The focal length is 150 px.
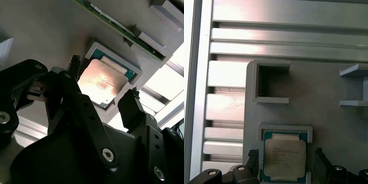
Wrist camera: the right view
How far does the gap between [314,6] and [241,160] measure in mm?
204

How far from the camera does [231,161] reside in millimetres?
178

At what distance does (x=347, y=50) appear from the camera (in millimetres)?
182

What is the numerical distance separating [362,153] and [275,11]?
195 millimetres

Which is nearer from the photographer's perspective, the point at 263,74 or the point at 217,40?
the point at 263,74

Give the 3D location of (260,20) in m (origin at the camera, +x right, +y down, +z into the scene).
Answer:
(-0.019, -0.087, 0.185)

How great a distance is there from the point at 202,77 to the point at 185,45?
1.75 inches

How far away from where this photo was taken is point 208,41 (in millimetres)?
184

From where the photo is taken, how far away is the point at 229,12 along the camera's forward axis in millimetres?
186

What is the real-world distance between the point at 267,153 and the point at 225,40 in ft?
0.457

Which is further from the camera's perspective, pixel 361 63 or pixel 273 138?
pixel 361 63

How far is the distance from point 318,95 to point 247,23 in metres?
0.121

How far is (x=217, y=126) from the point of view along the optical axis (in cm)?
18.3

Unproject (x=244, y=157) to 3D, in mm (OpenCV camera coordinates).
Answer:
(-35, 74, 170)

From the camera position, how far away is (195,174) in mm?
177

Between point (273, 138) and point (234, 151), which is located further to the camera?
point (234, 151)

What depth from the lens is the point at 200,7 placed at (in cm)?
18.8

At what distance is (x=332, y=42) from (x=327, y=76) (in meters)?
0.045

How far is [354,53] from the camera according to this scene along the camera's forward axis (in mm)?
182

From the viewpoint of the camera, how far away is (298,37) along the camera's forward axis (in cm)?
18.4

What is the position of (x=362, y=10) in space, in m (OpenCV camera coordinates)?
(0.106, -0.100, 0.184)
